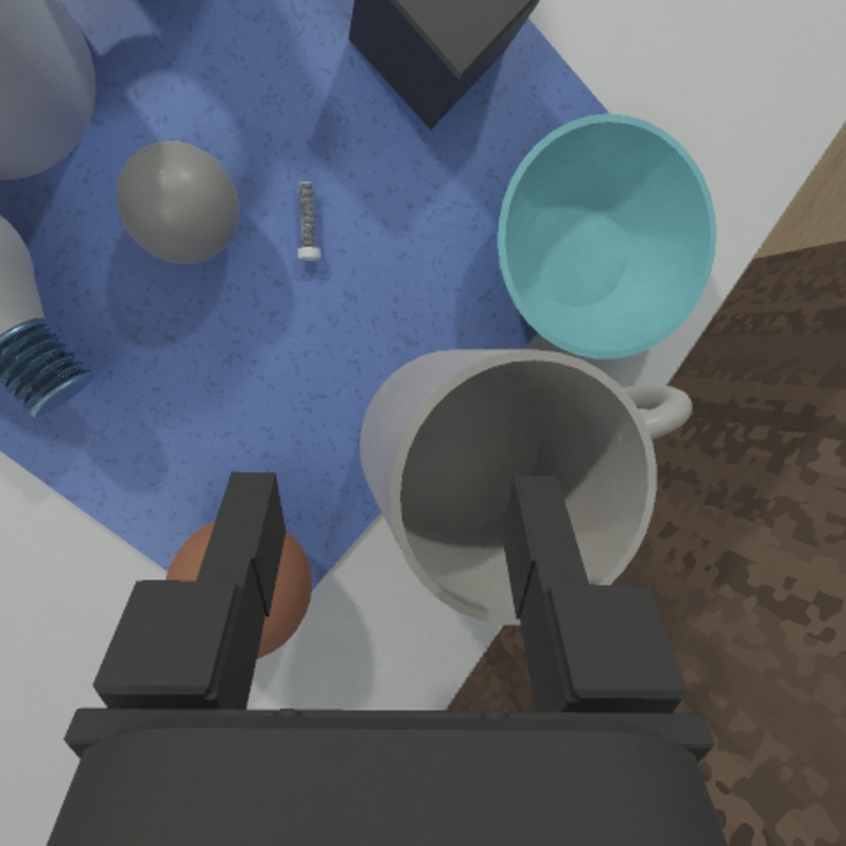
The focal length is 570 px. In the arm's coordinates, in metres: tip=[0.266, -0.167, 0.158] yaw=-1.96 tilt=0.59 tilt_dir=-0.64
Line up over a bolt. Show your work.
Bolt: at (307, 224)
Spot straight below the gripper: (356, 440)
Offset right in the image ≈ -0.021 m
Offset up in the image ≈ 0.092 m
Image right, in the arm's axes = (cos(yaw), sin(yaw)) = (cos(-1.96), sin(-1.96)) = (-0.379, -0.925)
Image up, in the arm's axes = (-sin(yaw), cos(yaw)) = (0.925, -0.379)
Move = offset right × image right + offset up × image up = -0.021 × (-0.379, -0.925) + 0.092 × (0.925, -0.379) = (0.093, -0.015) m
New position = tip + move = (0.266, -0.167) + (0.093, -0.015) = (0.359, -0.182) m
Distance to move = √(0.093² + (-0.015)²) = 0.094 m
Lined up already (within 0.02 m)? 0.094 ≥ 0.02, so no
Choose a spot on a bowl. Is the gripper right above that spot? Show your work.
Bowl: at (607, 237)
Spot straight below the gripper: (356, 440)
Offset right in the image ≈ 0.115 m
Offset up in the image ≈ 0.094 m
Image right, in the arm's axes = (cos(yaw), sin(yaw)) = (cos(-1.96), sin(-1.96)) = (-0.379, -0.925)
Image up, in the arm's axes = (-sin(yaw), cos(yaw)) = (0.925, -0.379)
Move = offset right × image right + offset up × image up = 0.115 × (-0.379, -0.925) + 0.094 × (0.925, -0.379) = (0.043, -0.142) m
New position = tip + move = (0.266, -0.167) + (0.043, -0.142) = (0.309, -0.309) m
Distance to move = √(0.043² + (-0.142)²) = 0.148 m
Lined up (within 0.02 m)? 0.148 ≥ 0.02, so no
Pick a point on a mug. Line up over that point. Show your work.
Mug: at (501, 445)
Spot straight below the gripper: (356, 440)
Offset right in the image ≈ 0.068 m
Offset up in the image ≈ -0.002 m
Image right, in the arm's axes = (cos(yaw), sin(yaw)) = (cos(-1.96), sin(-1.96)) = (-0.379, -0.925)
Image up, in the arm's axes = (-sin(yaw), cos(yaw)) = (0.925, -0.379)
Move = offset right × image right + offset up × image up = 0.068 × (-0.379, -0.925) + (-0.002) × (0.925, -0.379) = (-0.028, -0.062) m
New position = tip + move = (0.266, -0.167) + (-0.028, -0.062) = (0.238, -0.229) m
Distance to move = √((-0.028)² + (-0.062)²) = 0.068 m
Lined up already (within 0.02 m)? 0.068 ≥ 0.02, so no
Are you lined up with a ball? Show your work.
Ball: at (178, 201)
Spot straight below the gripper: (356, 440)
Offset right in the image ≈ -0.065 m
Offset up in the image ≈ 0.089 m
Image right, in the arm's axes = (cos(yaw), sin(yaw)) = (cos(-1.96), sin(-1.96)) = (-0.379, -0.925)
Image up, in the arm's axes = (-sin(yaw), cos(yaw)) = (0.925, -0.379)
Move = offset right × image right + offset up × image up = -0.065 × (-0.379, -0.925) + 0.089 × (0.925, -0.379) = (0.107, 0.026) m
New position = tip + move = (0.266, -0.167) + (0.107, 0.026) = (0.373, -0.141) m
Distance to move = √(0.107² + 0.026²) = 0.110 m
Lined up (within 0.02 m)? 0.110 ≥ 0.02, so no
